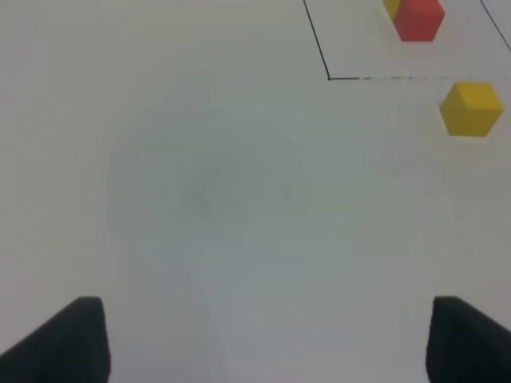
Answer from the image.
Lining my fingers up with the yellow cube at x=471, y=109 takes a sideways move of 0.21 m to the right.
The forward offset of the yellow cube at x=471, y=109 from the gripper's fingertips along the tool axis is 0.37 m.
